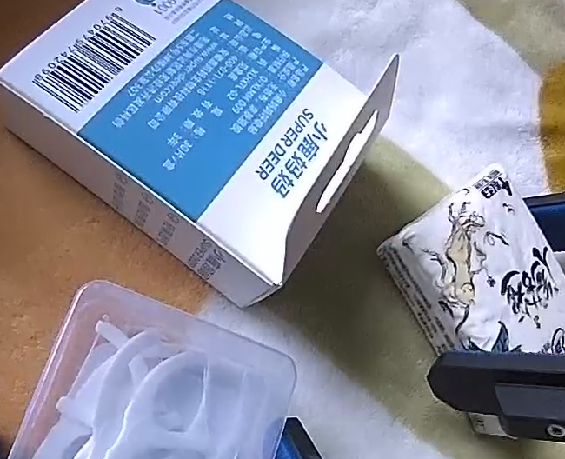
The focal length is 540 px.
What distance separates the point at (246, 433) from the camera?
1) 6.7 in
2) 10.6 in
3) 4.3 in
3

So how far away from us is the point at (295, 289) in this picture?
1) 3.9 in
2) 5.7 in
2

What's the depth of the point at (33, 452) in this frame?
1) 2.4 in
2) 5.6 in
3) 1.6 in
4) 3.7 in
4

From where the camera stands, is the point at (435, 339) or the point at (381, 46) closer?
1) the point at (435, 339)
2) the point at (381, 46)
1

What's the depth to the point at (251, 196)?
1) 2.3 in
2) 4.9 in
2

Tell me the distance from the viewpoint to the point at (501, 325).
1) 2.1 in
2) 3.4 in
3) 5.4 in
4) 8.7 in
3

